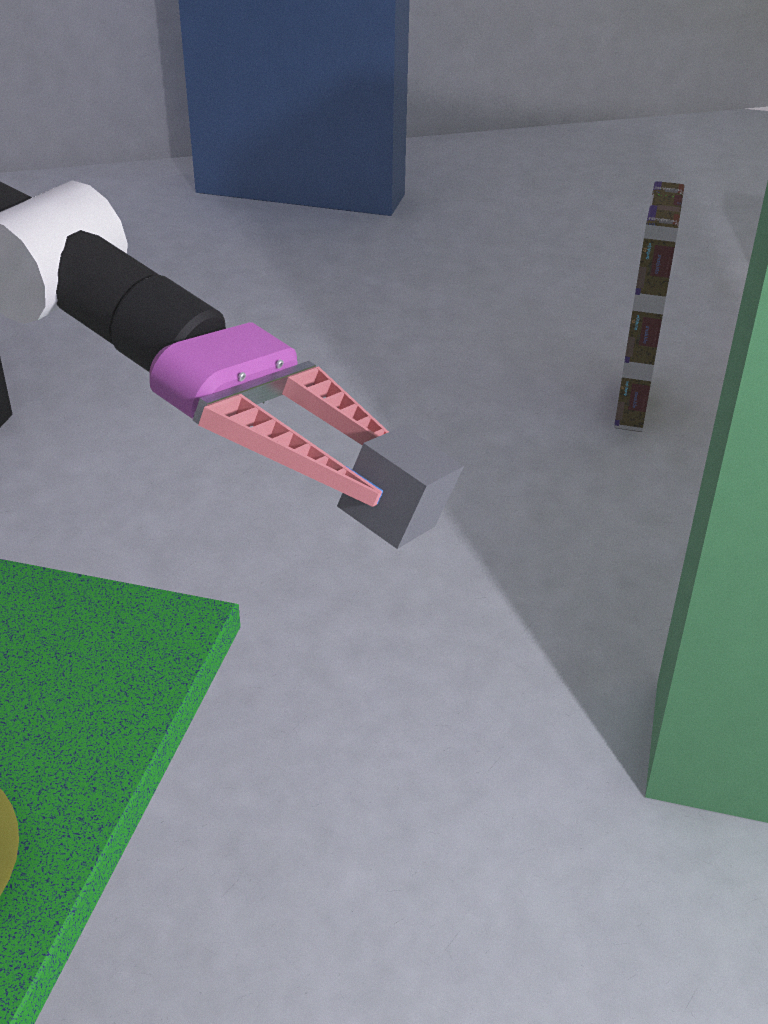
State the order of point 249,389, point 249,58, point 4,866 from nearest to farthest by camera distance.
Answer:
point 249,389, point 4,866, point 249,58

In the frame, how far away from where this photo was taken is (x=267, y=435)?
59.2cm

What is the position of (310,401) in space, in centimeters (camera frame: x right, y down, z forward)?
(-3.9, -5.9, 63.2)

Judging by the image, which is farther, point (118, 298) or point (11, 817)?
point (11, 817)

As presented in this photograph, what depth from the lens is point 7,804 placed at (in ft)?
2.583

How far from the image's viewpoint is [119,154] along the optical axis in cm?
408.1

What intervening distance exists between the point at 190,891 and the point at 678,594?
36.13 inches

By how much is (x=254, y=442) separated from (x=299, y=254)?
306.2cm

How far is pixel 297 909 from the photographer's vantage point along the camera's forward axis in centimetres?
177.4

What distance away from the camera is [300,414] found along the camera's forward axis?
2849 millimetres

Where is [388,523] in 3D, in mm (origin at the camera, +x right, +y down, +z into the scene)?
(2, 6, 580)

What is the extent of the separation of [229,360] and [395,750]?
1503 mm

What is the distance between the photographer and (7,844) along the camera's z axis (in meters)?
0.763

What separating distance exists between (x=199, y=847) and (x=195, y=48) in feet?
8.610

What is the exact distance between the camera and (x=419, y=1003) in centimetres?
165.8

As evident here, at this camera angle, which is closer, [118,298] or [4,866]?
[118,298]

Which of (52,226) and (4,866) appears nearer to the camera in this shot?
(52,226)

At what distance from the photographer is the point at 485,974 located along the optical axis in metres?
1.694

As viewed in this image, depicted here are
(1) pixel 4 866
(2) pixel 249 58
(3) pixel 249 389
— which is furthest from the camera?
(2) pixel 249 58

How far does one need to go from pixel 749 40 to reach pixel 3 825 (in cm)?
448.1

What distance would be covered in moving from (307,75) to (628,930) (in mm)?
2718

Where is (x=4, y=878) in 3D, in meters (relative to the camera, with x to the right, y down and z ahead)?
(-0.239, 0.231, 0.742)

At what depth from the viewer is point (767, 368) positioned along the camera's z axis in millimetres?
1436
